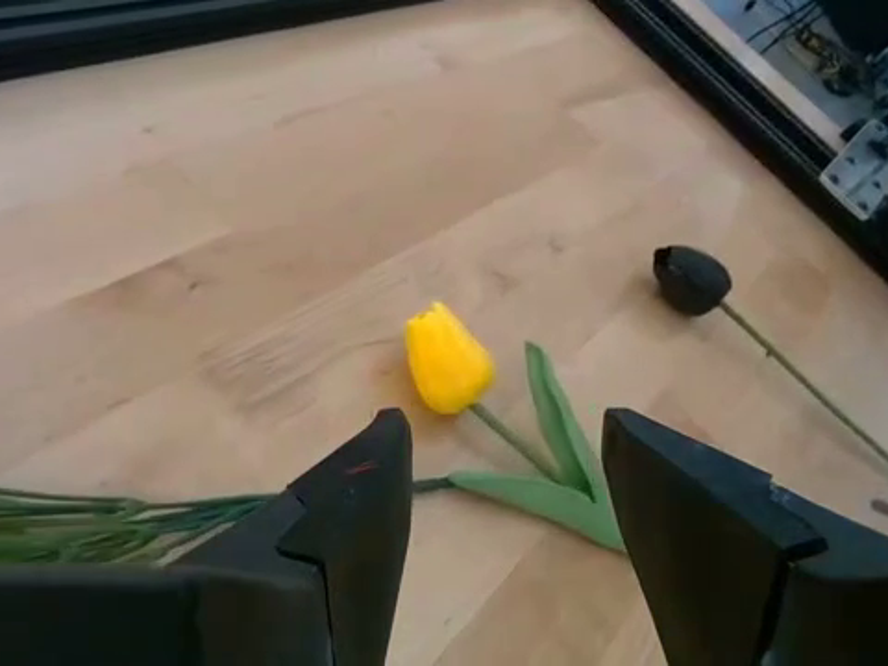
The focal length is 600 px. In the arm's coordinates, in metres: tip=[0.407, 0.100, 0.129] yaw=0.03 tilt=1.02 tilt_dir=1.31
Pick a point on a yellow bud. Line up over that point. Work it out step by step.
Yellow bud: pixel (450, 361)
Where the gripper would land: (320, 592)
Error right in the picture ≈ 0.035 m
Error up in the picture ≈ 0.086 m
Picture right, in the arm's axes = (cos(yaw), sin(yaw)) = (cos(0.03), sin(0.03)) = (1.000, 0.030)
Picture up, in the arm's axes = (-sin(yaw), cos(yaw)) = (-0.030, 1.000)
Move = error right * picture right + error up * picture up = 0.035 * (1.000, 0.030) + 0.086 * (-0.030, 1.000) = (0.032, 0.087) m
Target = tip + move = (0.407, 0.100) + (0.032, 0.087) = (0.439, 0.187) m
Length of the move = sqrt(0.032^2 + 0.087^2) = 0.093 m
Lined up to begin with (within 0.02 m)? 0.093 >= 0.02, so no
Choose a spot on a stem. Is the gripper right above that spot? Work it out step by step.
Stem: pixel (733, 315)
Where the gripper would land: (320, 592)
Error right in the picture ≈ 0.239 m
Error up in the picture ≈ 0.183 m
Picture right, in the arm's axes = (cos(yaw), sin(yaw)) = (cos(0.03), sin(0.03)) = (1.000, 0.030)
Picture up, in the arm's axes = (-sin(yaw), cos(yaw)) = (-0.030, 1.000)
Move = error right * picture right + error up * picture up = 0.239 * (1.000, 0.030) + 0.183 * (-0.030, 1.000) = (0.234, 0.190) m
Target = tip + move = (0.407, 0.100) + (0.234, 0.190) = (0.641, 0.290) m
Length of the move = sqrt(0.234^2 + 0.190^2) = 0.301 m
Lined up (within 0.02 m)? 0.301 >= 0.02, so no
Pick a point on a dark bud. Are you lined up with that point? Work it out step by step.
Dark bud: pixel (692, 276)
Where the gripper would land: (320, 592)
Error right in the picture ≈ 0.180 m
Error up in the picture ≈ 0.176 m
Picture right, in the arm's axes = (cos(yaw), sin(yaw)) = (cos(0.03), sin(0.03)) = (1.000, 0.030)
Picture up, in the arm's axes = (-sin(yaw), cos(yaw)) = (-0.030, 1.000)
Move = error right * picture right + error up * picture up = 0.180 * (1.000, 0.030) + 0.176 * (-0.030, 1.000) = (0.175, 0.181) m
Target = tip + move = (0.407, 0.100) + (0.175, 0.181) = (0.582, 0.281) m
Length of the move = sqrt(0.175^2 + 0.181^2) = 0.252 m
Lined up (within 0.02 m)? 0.252 >= 0.02, so no
